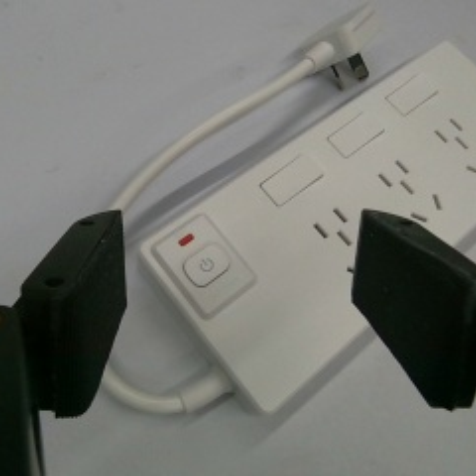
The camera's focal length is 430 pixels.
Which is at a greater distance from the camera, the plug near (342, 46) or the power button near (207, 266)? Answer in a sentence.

My answer is the plug.

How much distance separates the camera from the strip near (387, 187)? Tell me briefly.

About 20.2 cm.

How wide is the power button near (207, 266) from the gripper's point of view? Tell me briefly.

1.8 cm or so.

